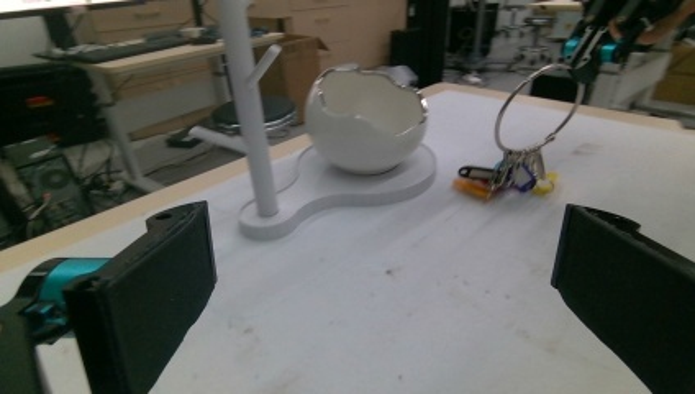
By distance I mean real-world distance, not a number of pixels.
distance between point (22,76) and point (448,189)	2.5 m
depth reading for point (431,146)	0.5 m
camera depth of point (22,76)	1.9 m
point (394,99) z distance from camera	0.4 m
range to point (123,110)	1.6 m
